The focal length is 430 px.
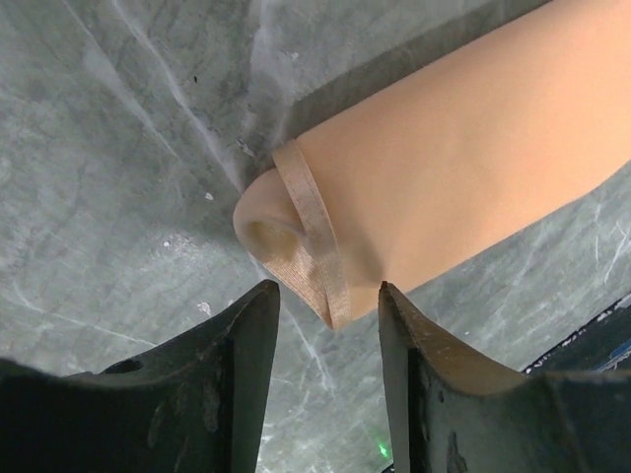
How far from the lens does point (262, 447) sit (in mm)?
238

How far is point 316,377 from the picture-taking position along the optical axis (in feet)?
0.710

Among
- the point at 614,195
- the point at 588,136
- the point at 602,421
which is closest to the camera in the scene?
the point at 602,421

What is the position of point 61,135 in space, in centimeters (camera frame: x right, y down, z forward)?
(-6.9, -2.8, 12.1)

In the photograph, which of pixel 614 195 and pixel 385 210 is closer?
pixel 385 210

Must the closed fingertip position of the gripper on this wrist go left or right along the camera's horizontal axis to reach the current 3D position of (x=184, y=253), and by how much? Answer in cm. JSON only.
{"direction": "left", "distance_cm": 5.0}

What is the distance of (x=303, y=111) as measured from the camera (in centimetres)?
13.6

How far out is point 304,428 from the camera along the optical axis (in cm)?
23.9

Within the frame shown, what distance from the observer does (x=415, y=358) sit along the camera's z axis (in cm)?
8.2

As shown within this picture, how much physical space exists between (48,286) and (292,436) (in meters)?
0.155

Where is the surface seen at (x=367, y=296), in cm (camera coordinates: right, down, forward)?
(2.0, 2.3, 16.1)

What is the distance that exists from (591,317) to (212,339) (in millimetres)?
273

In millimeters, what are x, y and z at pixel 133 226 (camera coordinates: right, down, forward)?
(-59, -3, 142)

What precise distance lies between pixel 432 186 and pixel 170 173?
0.273 feet

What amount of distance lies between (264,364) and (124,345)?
0.077 metres

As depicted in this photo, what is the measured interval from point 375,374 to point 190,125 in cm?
16.4

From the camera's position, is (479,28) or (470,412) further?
(479,28)

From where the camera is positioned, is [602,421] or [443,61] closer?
[602,421]

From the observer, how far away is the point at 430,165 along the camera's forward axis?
5.22 inches

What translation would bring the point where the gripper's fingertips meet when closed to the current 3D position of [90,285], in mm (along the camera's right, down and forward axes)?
(-81, -2, 0)

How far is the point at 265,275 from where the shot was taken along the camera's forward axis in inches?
6.65

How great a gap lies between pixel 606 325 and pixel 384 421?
0.169m

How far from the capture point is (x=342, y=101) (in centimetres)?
13.8

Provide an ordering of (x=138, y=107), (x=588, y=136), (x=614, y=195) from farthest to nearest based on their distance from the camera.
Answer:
(x=614, y=195), (x=588, y=136), (x=138, y=107)

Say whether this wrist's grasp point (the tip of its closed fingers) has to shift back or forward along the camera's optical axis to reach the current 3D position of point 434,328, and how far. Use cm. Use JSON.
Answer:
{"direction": "back", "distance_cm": 5.1}

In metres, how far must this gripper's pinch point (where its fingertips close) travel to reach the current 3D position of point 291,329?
0.050

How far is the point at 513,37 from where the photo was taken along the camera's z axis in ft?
0.411
